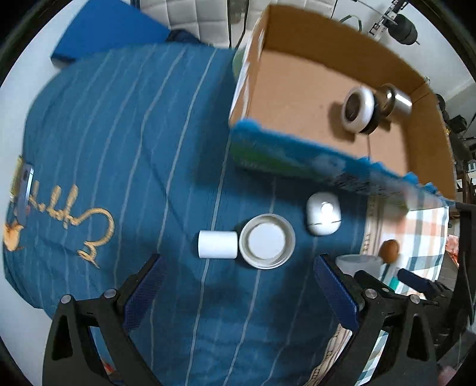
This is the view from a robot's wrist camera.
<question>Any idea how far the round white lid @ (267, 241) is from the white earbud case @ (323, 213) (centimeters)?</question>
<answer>8.2 cm.</answer>
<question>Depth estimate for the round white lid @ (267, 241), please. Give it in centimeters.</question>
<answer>20.9 cm.</answer>
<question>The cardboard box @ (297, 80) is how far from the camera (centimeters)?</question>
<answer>24.3 cm.</answer>
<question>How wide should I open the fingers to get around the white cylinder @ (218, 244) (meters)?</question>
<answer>0.047 m.</answer>
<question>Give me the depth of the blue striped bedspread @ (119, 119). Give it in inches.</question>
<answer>9.2 in.</answer>
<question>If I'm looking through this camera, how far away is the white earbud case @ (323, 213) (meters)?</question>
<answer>0.214 m.</answer>
